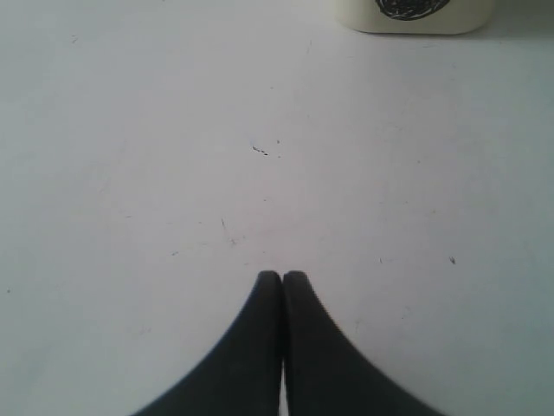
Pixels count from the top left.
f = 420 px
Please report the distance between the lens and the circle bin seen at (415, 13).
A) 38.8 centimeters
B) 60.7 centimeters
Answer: A
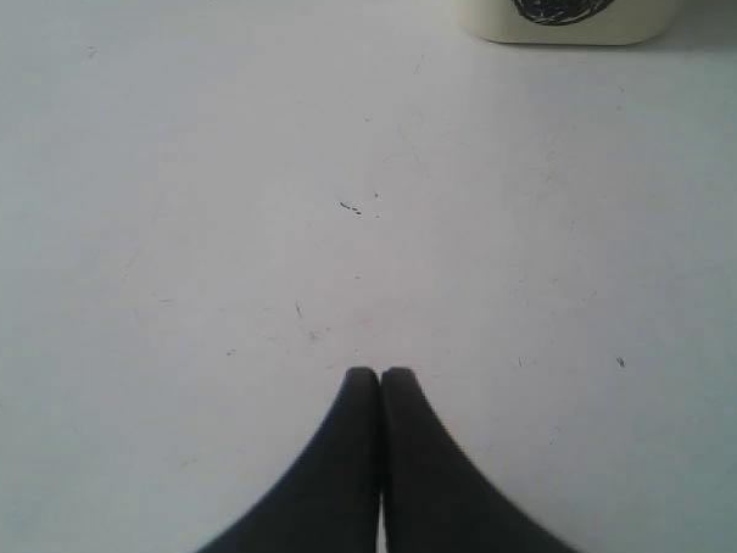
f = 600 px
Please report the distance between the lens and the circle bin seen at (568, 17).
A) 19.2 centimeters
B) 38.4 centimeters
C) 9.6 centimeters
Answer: B
